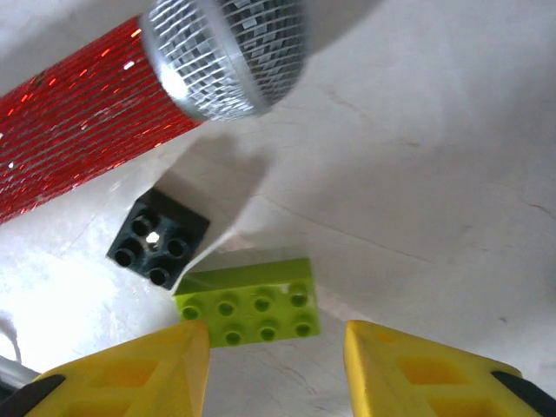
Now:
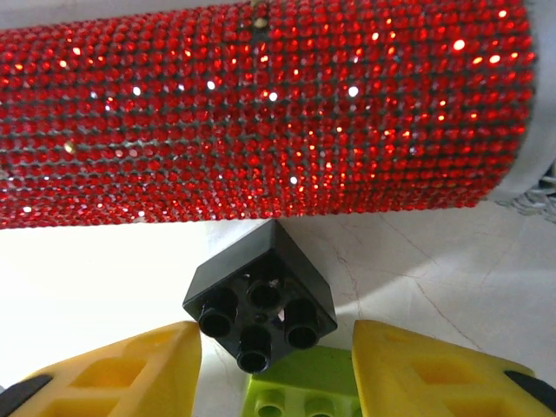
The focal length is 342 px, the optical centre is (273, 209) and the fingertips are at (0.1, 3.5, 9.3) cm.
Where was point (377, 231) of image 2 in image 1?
[218, 171]
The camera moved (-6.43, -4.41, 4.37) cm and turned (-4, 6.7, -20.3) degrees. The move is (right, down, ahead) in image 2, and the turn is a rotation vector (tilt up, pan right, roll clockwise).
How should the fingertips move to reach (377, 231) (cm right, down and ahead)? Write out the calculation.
In image 1: (218, 171)
Lens distortion: small
With the camera's turn undone = (218, 171) rotated by (4, -6.7, 20.3) degrees = (198, 121)
Disparity in x = 198 - 377 = -179 px
Pixels from centre = 198 - 273 = -75 px
Depth = (focal length * move right - pixels from centre * move ahead) / disparity = (342 * (-6.43) - (-75) * 4.37) / (-179) = (-2199.06 - (-327.75)) / (-179) = -1871.31 / (-179) = 10.5 cm
Right of the camera = (x - centre x) * depth / focal length = (377 - 273) * 10.5 / 342 = 3.2 cm
Down from the camera = (y - centre y) * depth / focal length = (231 - 209) * 10.5 / 342 = 0.7 cm
From the fingertips = (right, down, depth) - fingertips = (3.2, 0.7, 10.5) - (0.1, 3.5, 9.3) = (3.1, -2.8, 1.2) cm
Would closing now pinch that exact spot? no
